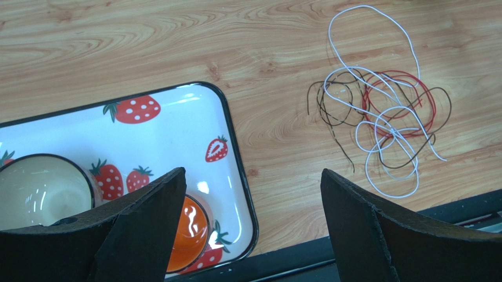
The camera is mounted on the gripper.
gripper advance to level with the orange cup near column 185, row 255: 6 millimeters
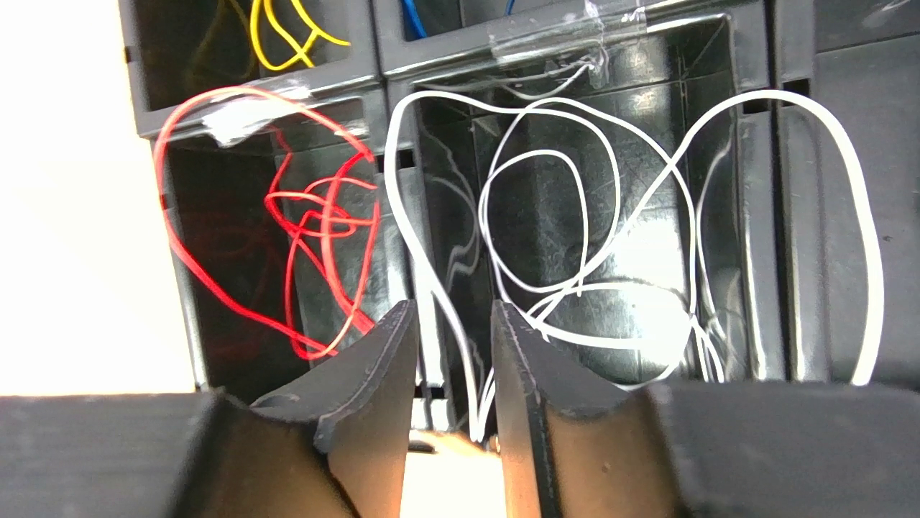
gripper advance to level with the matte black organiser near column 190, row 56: 133 millimeters
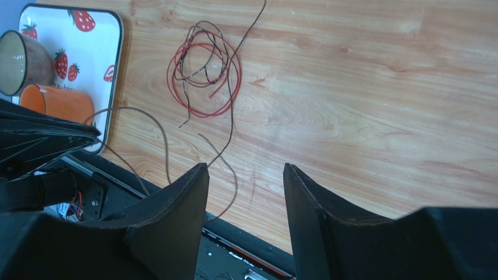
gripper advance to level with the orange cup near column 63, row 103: 239 millimeters
